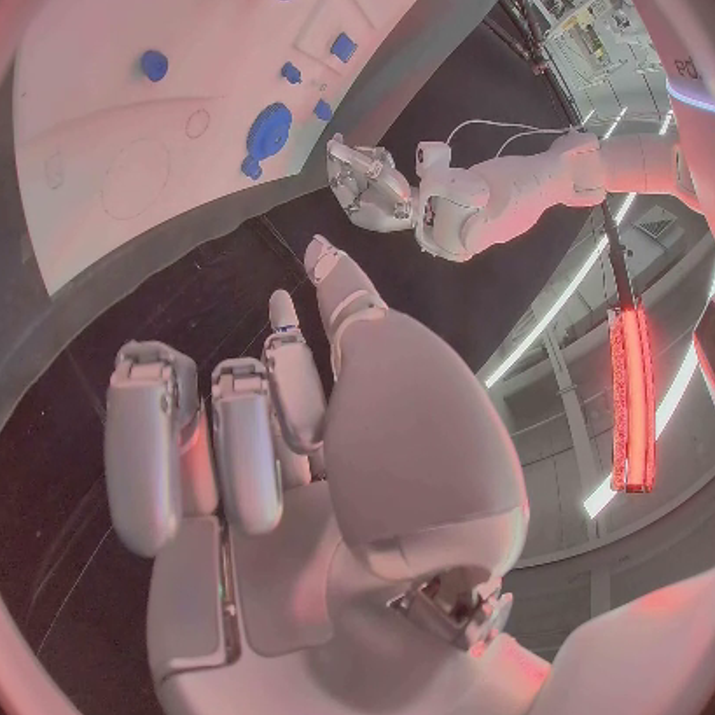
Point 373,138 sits 56.3cm from the camera.
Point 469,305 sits 115.3cm from the camera.
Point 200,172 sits 17.4cm from the camera.
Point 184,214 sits 19.8cm from the camera.
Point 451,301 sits 114.5cm from the camera.
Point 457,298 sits 114.0cm from the camera.
